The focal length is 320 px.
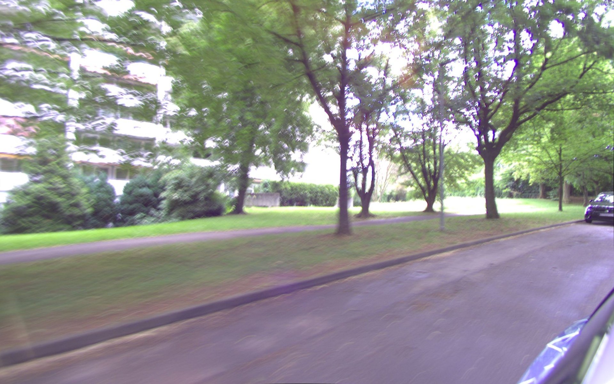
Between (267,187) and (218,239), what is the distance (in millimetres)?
21270

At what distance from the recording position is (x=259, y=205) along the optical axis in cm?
2815

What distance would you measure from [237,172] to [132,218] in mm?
7036

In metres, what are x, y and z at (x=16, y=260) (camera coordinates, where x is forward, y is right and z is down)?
(7.87, -7.11, 1.72)

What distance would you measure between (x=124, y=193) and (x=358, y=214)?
15271mm

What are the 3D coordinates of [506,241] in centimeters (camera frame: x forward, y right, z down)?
(921, 591, 148)

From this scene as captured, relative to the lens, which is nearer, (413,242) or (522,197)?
(413,242)

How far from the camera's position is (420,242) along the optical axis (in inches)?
338

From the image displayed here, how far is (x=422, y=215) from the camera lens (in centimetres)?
2148

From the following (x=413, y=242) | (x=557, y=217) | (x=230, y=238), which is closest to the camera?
(x=413, y=242)

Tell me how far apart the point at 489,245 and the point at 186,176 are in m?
18.5

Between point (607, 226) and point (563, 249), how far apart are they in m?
7.55

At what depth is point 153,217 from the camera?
69.9ft

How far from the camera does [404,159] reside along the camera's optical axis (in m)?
27.4

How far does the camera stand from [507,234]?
1012cm

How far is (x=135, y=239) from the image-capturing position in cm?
1099

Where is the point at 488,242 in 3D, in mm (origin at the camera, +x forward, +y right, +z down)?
(9037, 5273, 1481)

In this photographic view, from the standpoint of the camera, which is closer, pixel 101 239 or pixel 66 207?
pixel 101 239

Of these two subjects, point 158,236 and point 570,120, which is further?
point 570,120

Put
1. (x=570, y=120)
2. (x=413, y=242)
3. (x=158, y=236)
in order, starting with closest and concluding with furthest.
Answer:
1. (x=413, y=242)
2. (x=158, y=236)
3. (x=570, y=120)

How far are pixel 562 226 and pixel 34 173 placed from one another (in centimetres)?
2454

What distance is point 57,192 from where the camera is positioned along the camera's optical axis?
646 inches

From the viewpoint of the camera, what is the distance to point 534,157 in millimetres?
22620
